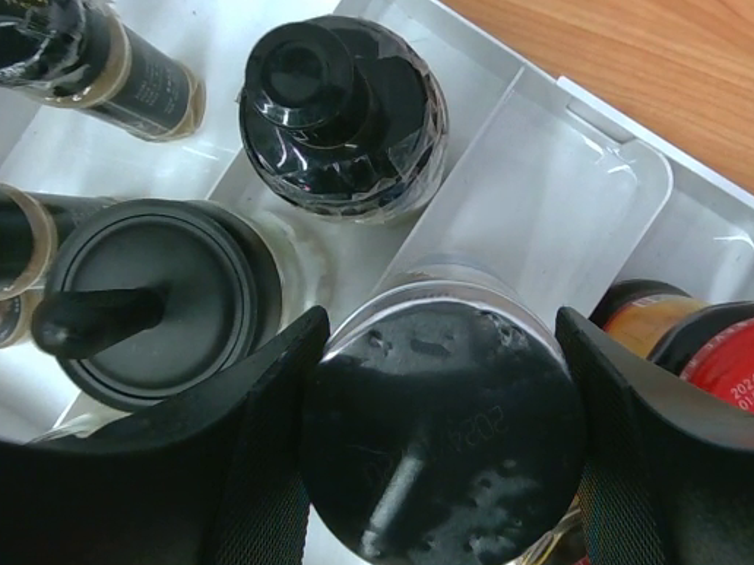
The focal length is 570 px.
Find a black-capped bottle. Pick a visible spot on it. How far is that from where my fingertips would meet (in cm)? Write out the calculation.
Where the fingertips would meet: at (446, 323), depth ≈ 14.9 cm
Black-capped bottle: at (63, 50), depth ≈ 16.4 cm
Ahead = object depth − fingertip depth = 16.4 − 14.9 = 1.5 cm
Right of the fingertips ≈ -11.3 cm
Down from the fingertips ≈ -7.8 cm
Straight-line distance = √(ahead² + right² + down²) = √(1.5² + (-11.3)² + (-7.8)²) = 13.8 cm
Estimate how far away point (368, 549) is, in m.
0.10
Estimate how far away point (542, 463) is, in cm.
10.2
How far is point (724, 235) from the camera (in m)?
0.27
